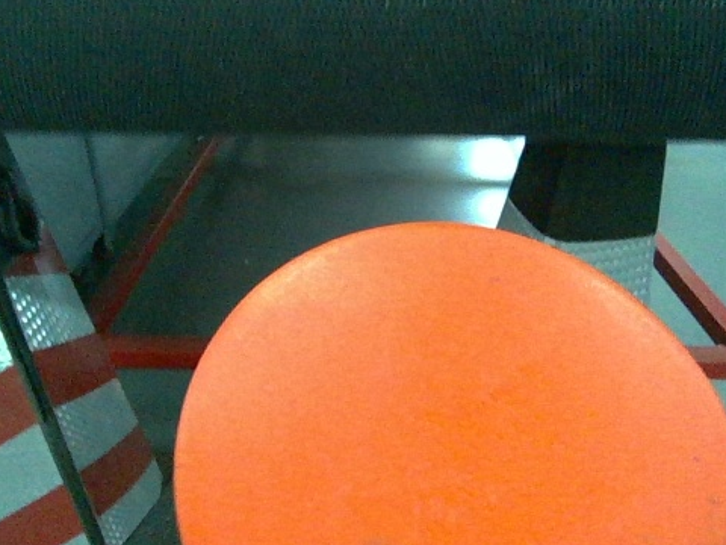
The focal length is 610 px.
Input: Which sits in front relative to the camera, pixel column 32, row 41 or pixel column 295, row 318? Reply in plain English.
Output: Pixel column 295, row 318 is closer to the camera.
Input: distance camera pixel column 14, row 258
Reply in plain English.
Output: I'd say 492 millimetres.
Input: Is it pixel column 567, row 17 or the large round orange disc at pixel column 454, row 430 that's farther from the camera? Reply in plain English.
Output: Pixel column 567, row 17 is further away.
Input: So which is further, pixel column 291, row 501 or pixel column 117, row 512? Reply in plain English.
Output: That would be pixel column 117, row 512.
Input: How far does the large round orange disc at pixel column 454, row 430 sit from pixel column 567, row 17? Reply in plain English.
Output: Roughly 99 millimetres.
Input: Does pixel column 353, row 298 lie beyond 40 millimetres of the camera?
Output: yes
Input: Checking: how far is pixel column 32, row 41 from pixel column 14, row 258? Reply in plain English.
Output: My estimate is 425 millimetres.
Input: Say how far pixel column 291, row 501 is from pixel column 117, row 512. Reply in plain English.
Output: I'd say 659 millimetres.
